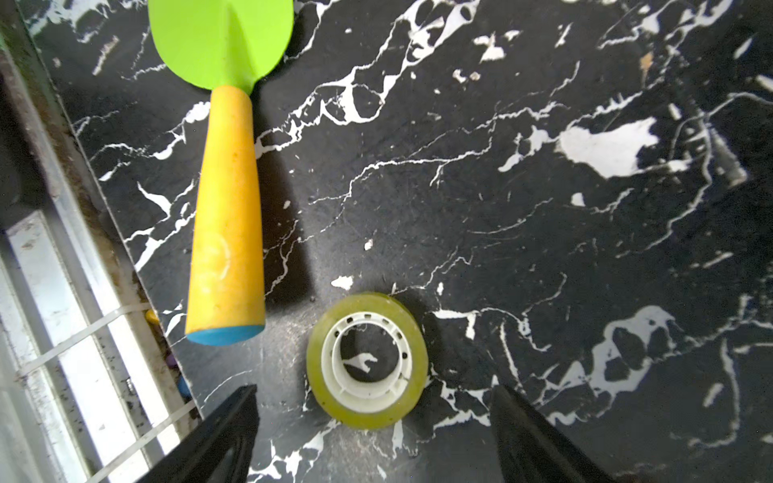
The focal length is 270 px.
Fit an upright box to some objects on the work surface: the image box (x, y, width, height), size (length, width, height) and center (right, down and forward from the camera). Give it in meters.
- clear tape roll: [306, 293, 122, 136], [0.048, 0.046, 0.018], [-0.007, 0.044, 0.113] m

